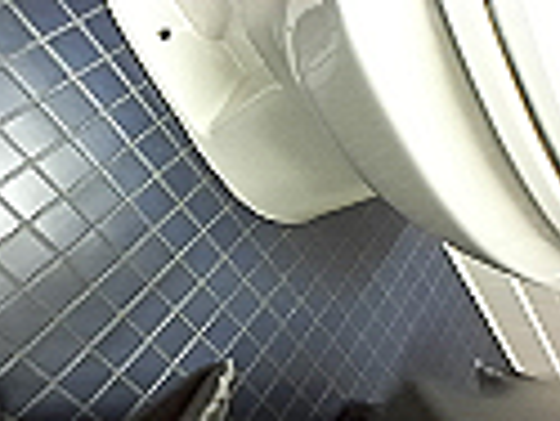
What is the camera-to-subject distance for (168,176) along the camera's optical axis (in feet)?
1.849

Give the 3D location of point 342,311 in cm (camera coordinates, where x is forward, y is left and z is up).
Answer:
(74.5, -11.7, -18.8)

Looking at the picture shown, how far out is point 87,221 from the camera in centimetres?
49.6

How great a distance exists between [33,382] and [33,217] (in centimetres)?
19.0

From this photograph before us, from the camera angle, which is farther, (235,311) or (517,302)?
(517,302)

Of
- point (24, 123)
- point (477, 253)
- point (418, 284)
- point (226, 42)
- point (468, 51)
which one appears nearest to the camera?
point (468, 51)

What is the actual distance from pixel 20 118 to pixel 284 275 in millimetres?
431

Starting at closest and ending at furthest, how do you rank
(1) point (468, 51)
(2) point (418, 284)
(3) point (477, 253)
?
(1) point (468, 51) → (3) point (477, 253) → (2) point (418, 284)

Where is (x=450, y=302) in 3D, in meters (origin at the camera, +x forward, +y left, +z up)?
(0.950, -0.405, -0.219)

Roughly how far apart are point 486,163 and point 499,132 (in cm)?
3.3

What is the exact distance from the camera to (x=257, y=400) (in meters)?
0.623

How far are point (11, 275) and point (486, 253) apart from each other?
19.05 inches

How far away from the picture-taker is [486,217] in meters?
0.285

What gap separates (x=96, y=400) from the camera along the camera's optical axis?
19.10 inches

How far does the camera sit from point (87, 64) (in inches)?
20.08

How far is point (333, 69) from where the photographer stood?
0.908 feet

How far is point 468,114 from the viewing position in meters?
0.246

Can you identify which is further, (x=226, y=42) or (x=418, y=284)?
(x=418, y=284)

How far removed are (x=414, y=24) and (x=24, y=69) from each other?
44.8 centimetres

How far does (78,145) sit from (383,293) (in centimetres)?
61.1

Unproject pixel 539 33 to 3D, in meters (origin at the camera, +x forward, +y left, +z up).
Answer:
(0.208, -0.133, 0.091)

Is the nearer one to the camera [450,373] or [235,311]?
[235,311]

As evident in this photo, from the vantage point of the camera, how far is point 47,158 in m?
0.475
